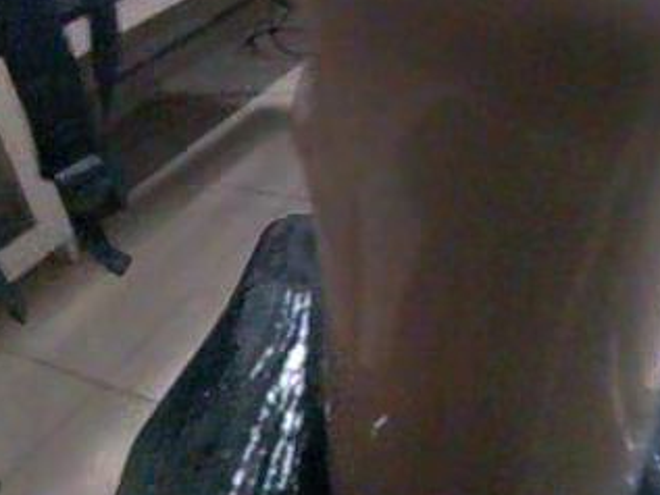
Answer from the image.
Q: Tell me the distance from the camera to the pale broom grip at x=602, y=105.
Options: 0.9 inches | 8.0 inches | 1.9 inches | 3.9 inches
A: 1.9 inches
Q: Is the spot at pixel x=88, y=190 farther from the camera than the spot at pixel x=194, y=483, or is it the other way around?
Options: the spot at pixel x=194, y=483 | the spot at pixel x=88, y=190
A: the spot at pixel x=88, y=190
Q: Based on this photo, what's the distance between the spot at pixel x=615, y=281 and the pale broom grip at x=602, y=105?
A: 0.5 inches
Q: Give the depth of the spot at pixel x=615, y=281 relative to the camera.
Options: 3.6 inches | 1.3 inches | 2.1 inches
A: 2.1 inches
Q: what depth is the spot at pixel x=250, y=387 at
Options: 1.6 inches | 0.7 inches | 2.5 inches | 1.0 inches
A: 2.5 inches
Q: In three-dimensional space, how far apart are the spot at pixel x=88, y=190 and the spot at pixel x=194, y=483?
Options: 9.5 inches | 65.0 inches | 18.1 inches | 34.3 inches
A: 18.1 inches
